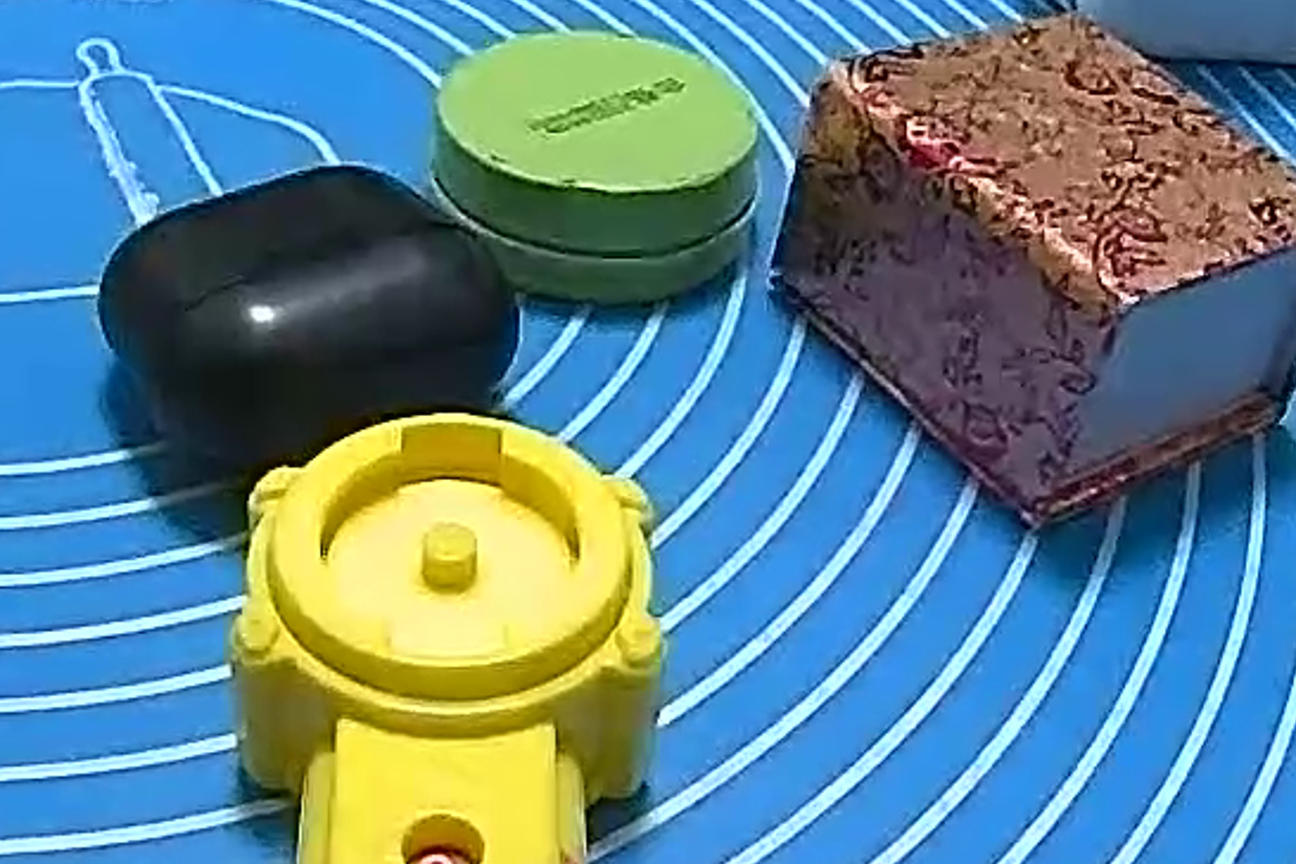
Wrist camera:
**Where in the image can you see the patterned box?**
(1059, 259)

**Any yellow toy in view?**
Yes.

